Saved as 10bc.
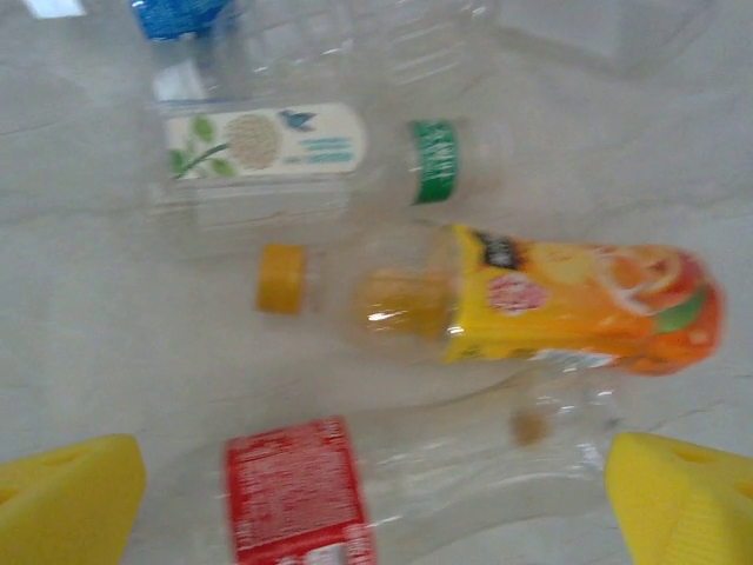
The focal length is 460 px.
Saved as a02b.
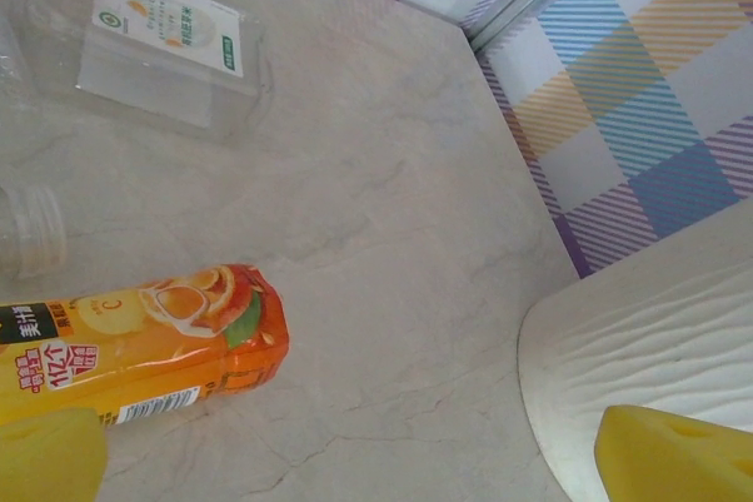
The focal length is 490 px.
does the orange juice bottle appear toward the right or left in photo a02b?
left

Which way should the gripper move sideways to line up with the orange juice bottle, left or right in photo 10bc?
right

